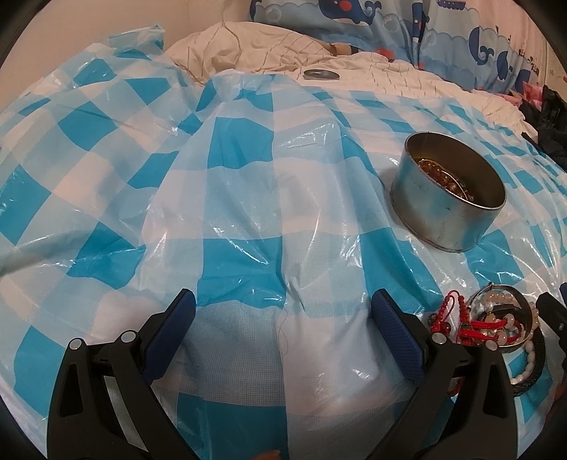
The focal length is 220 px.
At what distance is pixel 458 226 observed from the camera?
0.368 feet

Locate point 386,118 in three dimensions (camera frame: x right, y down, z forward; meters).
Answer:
(0.157, -0.169, 0.271)

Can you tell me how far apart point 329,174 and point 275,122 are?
91 millimetres

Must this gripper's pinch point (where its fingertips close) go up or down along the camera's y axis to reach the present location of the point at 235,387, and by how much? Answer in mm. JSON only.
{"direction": "down", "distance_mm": 30}

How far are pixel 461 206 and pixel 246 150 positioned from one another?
0.158 meters

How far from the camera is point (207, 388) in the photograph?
71 mm

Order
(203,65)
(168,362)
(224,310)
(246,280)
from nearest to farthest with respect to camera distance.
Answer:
(168,362) → (224,310) → (246,280) → (203,65)

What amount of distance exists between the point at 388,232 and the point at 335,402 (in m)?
0.098

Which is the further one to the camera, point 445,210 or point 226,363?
point 445,210

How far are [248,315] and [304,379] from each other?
45mm

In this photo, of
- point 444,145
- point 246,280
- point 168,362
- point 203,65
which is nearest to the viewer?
point 168,362

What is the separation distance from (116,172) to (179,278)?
123mm

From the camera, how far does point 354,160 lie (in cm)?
14.7

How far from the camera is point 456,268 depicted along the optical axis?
0.119m

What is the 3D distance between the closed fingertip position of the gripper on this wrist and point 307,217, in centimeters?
4.6

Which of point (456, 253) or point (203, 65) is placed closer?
point (456, 253)

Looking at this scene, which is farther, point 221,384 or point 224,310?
point 224,310

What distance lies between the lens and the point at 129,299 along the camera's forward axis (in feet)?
0.339

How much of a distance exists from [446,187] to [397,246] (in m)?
0.098

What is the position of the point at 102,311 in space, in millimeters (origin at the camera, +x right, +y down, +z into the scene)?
(-100, 46, 85)

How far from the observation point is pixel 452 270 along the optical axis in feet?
0.388

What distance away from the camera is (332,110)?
26.5 cm

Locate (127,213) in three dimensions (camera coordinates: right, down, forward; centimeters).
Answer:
(-12.8, -1.4, 14.8)

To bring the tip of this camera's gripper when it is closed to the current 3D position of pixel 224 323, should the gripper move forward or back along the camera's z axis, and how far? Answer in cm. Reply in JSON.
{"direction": "back", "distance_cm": 3.0}

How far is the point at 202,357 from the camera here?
0.084 meters

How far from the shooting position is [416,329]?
68mm

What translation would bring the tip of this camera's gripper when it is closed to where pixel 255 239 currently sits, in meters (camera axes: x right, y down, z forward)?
(-0.017, -0.029, 0.011)
